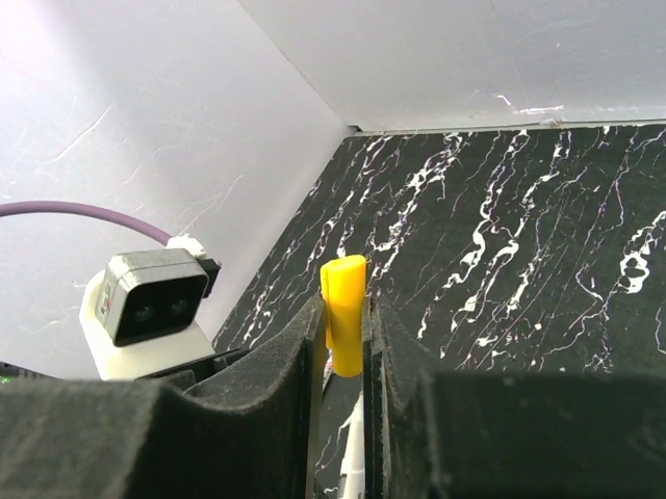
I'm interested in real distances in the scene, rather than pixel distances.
1. Compute the norm of the vector from the spot at pixel (410, 83) to the spot at pixel (234, 177).
About 13 inches.
2. Checking: how far is the spot at pixel (76, 132) from my camera right now?
About 25 inches.
3. Find the depth of the spot at pixel (234, 177).
About 31 inches.
4. Give me the depth of the spot at pixel (650, 171).
About 17 inches.
5. Report the depth value at the spot at pixel (410, 83).
About 27 inches.
6. How far does the spot at pixel (161, 208) lie from the point of view of this shot?
About 28 inches.
7. Which has the larger distance to the camera, the spot at pixel (325, 27) or the spot at pixel (241, 288)?
The spot at pixel (241, 288).
